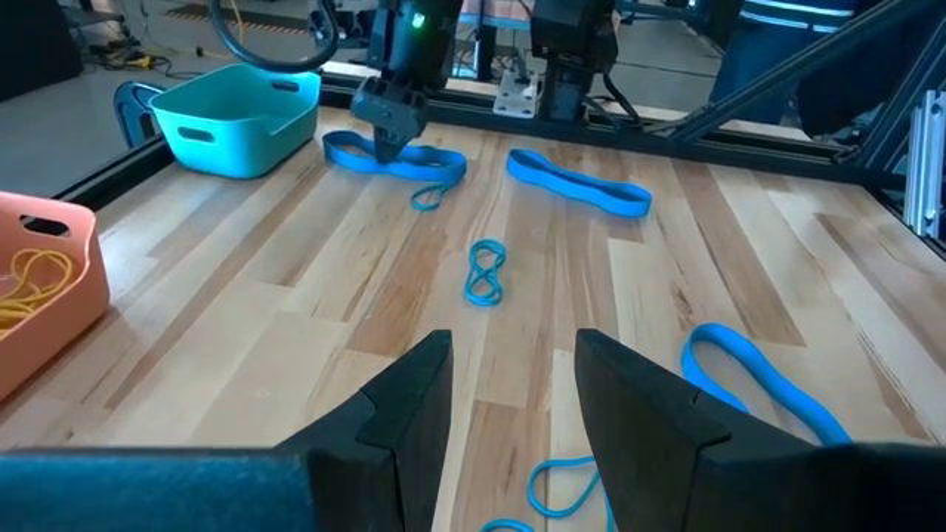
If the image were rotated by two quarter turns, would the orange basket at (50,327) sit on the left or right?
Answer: right
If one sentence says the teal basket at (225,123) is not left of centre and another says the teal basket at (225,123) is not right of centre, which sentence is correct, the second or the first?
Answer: the second
